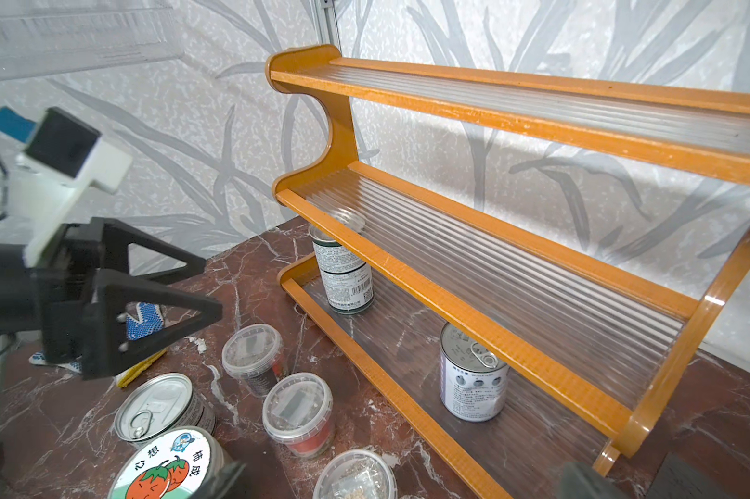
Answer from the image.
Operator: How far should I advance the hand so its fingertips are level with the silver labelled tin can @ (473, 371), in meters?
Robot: 0.179
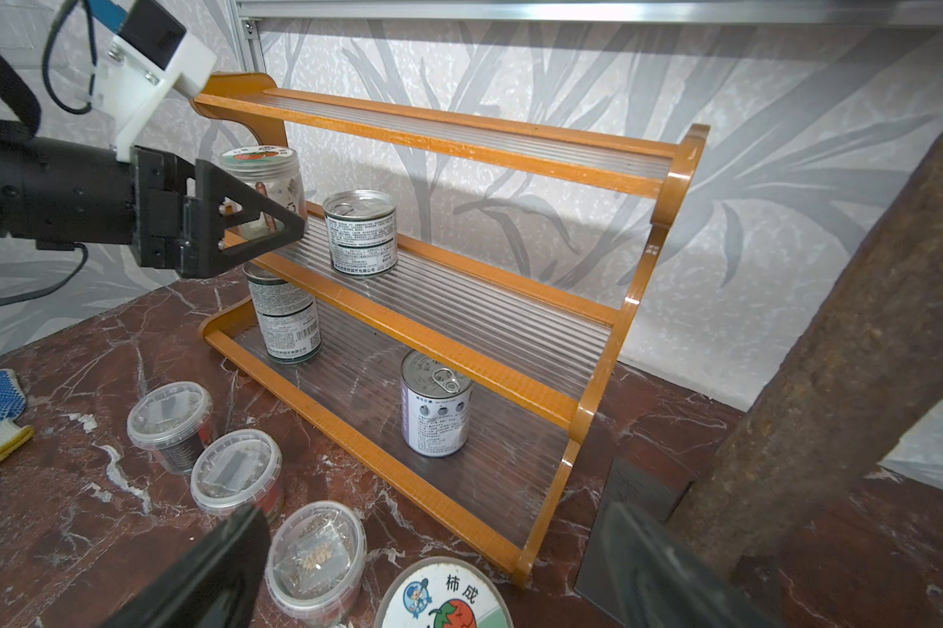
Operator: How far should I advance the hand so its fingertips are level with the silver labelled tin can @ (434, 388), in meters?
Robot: 0.213
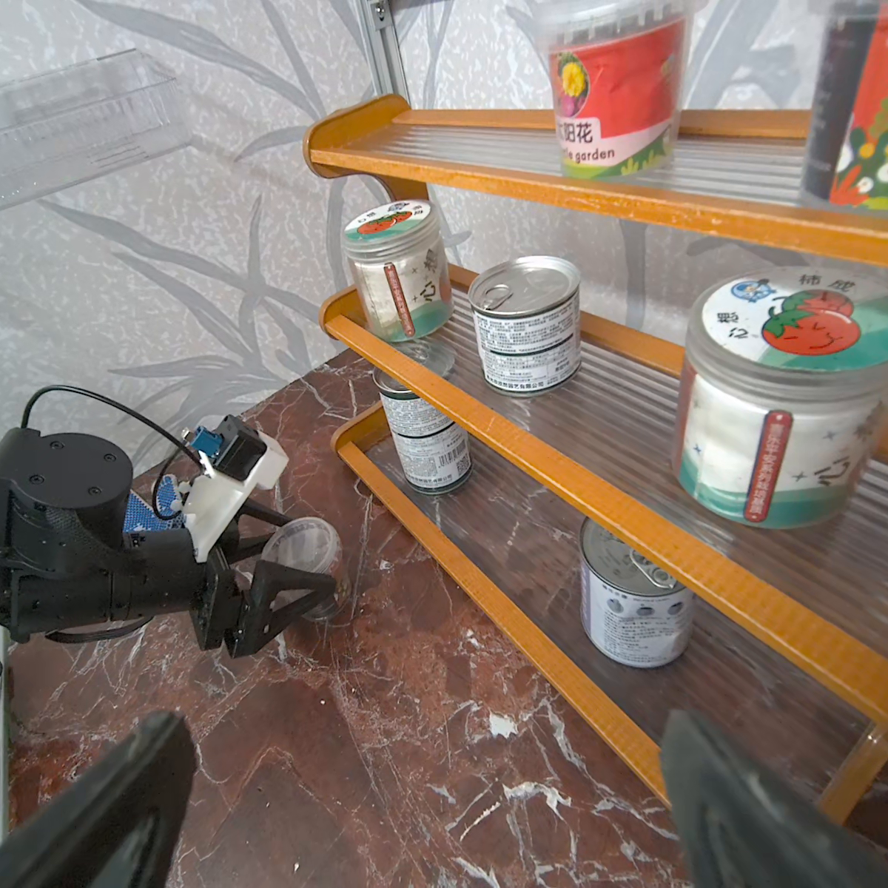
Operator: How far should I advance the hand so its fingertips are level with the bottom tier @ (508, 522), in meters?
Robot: 0.325
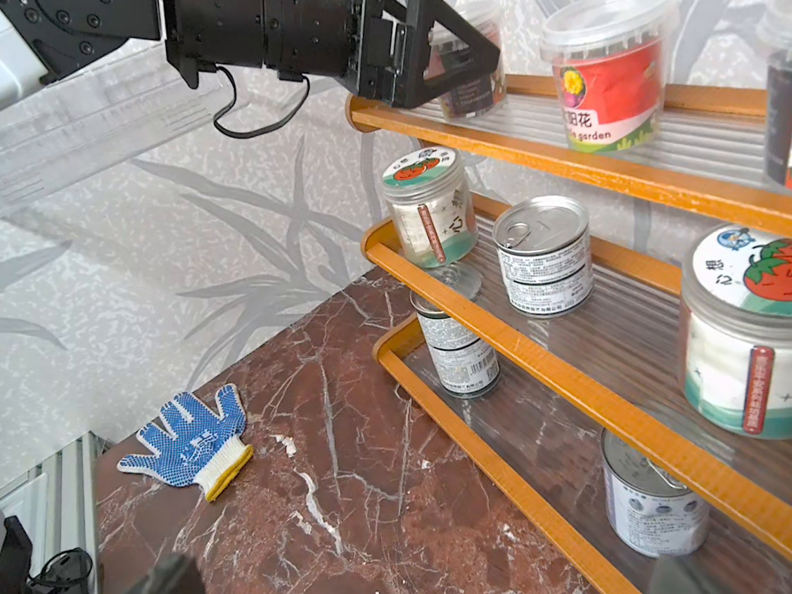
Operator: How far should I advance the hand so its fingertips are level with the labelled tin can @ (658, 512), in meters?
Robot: 0.174
